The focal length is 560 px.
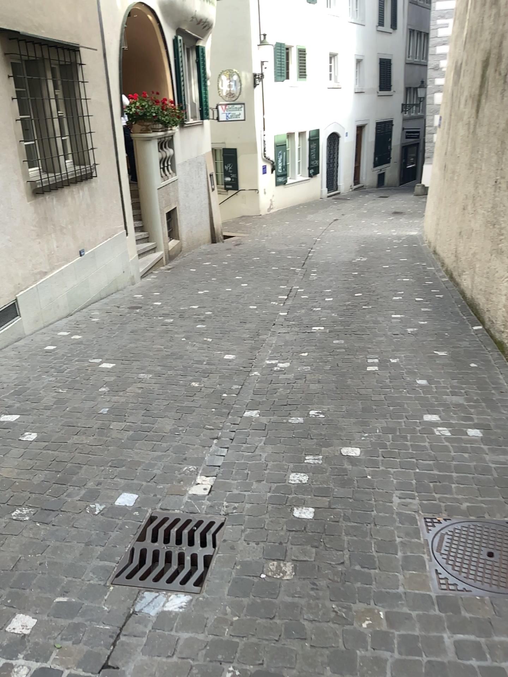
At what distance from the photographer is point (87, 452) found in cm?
320

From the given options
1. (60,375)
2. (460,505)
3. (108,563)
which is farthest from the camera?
(60,375)

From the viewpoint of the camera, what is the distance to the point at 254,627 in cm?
197

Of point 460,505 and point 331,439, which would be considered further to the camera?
point 331,439

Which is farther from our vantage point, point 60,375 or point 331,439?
point 60,375

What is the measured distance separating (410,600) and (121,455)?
5.75 feet

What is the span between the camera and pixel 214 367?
15.0 feet

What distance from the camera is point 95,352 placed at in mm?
4938

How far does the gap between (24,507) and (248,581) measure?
1187mm

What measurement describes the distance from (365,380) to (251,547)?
2.07m

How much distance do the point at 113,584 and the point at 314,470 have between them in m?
1.20

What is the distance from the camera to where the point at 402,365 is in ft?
14.7

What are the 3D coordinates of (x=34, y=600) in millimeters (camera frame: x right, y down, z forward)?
(-812, 1001, 2090)

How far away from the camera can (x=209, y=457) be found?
10.4ft

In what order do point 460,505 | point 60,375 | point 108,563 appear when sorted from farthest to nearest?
point 60,375
point 460,505
point 108,563

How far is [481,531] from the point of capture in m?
2.44

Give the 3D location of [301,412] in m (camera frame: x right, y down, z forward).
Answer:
(0.32, 0.54, 3.70)

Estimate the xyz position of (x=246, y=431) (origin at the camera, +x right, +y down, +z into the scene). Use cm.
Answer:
(-4, 62, 347)

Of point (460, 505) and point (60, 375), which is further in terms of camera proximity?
point (60, 375)

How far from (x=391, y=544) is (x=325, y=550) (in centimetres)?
28

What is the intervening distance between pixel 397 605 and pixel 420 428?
152cm

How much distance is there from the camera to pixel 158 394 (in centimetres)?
405

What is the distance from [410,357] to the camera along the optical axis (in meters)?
4.64
